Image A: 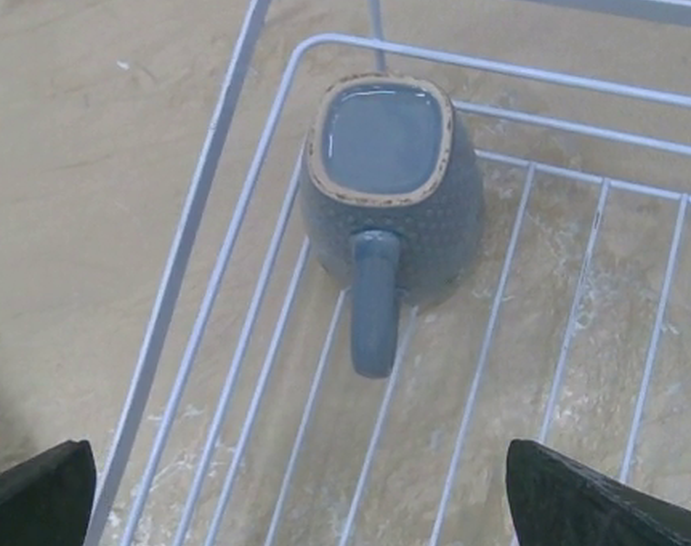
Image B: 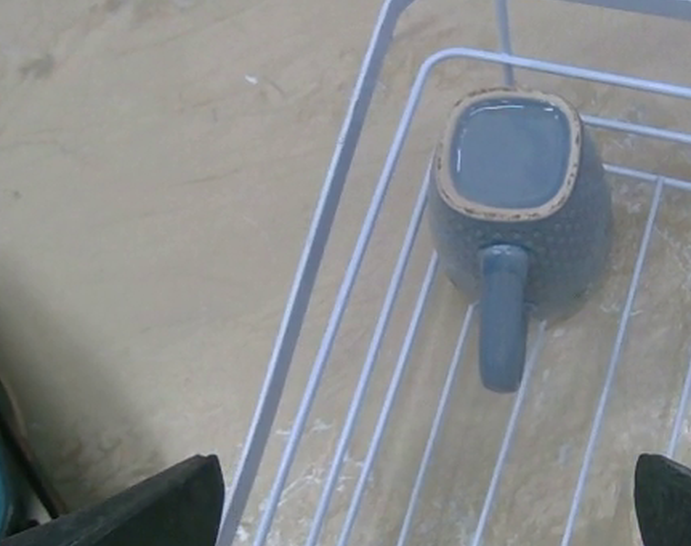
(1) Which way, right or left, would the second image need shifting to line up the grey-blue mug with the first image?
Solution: left
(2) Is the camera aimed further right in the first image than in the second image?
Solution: yes
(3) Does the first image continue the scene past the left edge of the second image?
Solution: no
